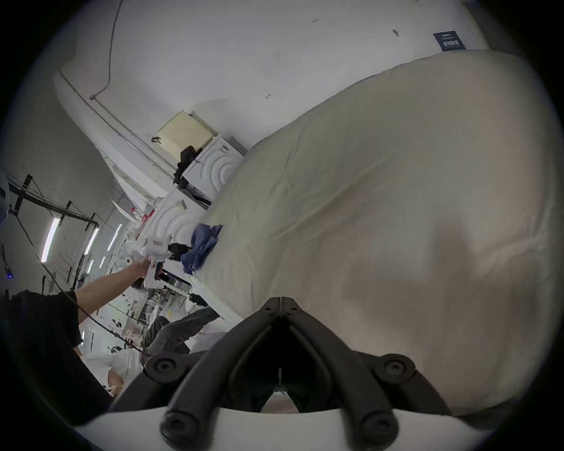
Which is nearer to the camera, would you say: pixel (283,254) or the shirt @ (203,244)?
Pixel (283,254).
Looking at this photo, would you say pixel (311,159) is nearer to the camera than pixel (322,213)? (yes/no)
No.
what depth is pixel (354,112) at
Around 15.5 in.
